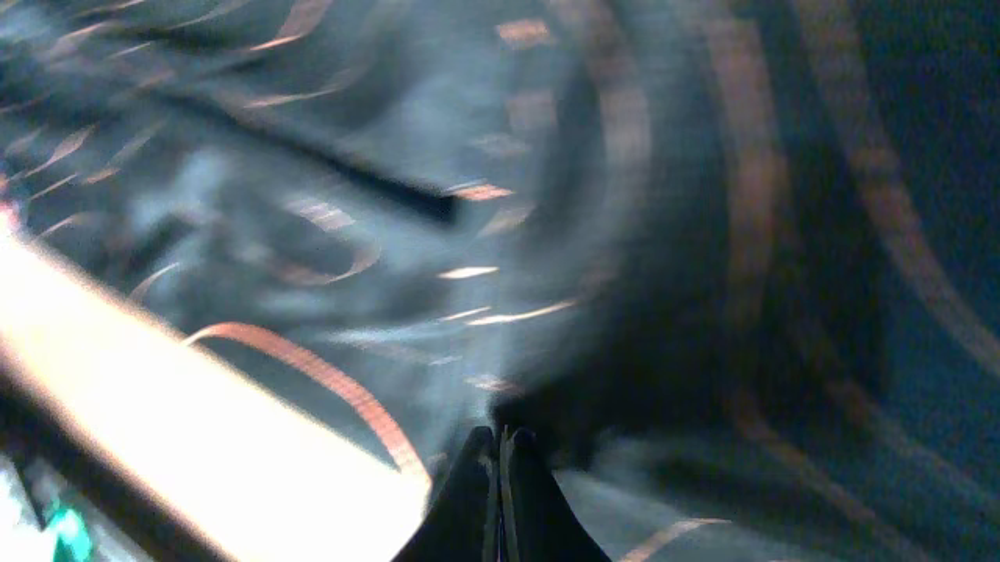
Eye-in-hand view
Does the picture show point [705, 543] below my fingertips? yes
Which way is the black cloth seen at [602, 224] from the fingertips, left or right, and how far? right 1.6 centimeters
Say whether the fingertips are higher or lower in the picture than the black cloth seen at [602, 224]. lower
